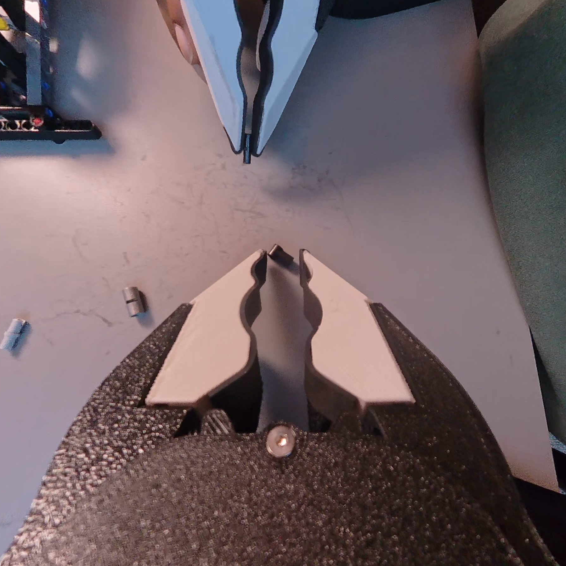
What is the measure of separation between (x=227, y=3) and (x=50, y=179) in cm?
14.0

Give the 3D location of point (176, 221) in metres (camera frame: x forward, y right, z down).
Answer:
(0.160, -0.067, -0.039)

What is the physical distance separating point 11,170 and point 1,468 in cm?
16.5

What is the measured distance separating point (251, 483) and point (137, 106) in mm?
219

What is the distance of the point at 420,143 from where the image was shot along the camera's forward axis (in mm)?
183

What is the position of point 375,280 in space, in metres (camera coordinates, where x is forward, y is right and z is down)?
(0.163, 0.061, -0.002)

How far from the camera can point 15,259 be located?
149 mm

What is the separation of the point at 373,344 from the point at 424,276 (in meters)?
0.112

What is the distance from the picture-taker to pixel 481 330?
0.532 ft

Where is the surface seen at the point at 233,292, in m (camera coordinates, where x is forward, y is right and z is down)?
(0.102, -0.019, 0.004)

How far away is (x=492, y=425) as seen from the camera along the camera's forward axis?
152 millimetres

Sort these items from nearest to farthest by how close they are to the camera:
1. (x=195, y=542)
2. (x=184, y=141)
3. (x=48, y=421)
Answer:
(x=195, y=542), (x=48, y=421), (x=184, y=141)

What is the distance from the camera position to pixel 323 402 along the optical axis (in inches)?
2.91

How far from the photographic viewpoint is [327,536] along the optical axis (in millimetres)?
41

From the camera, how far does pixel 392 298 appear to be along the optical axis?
0.162 meters

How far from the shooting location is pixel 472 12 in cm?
20.8

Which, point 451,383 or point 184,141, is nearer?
point 451,383

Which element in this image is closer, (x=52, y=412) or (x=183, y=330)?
(x=183, y=330)

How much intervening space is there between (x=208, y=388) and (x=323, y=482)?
35 millimetres

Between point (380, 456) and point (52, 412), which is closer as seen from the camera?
point (380, 456)

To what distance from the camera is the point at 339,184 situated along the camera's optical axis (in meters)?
0.173

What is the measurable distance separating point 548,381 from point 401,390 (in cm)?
17.4

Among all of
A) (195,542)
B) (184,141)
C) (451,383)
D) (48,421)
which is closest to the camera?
(195,542)
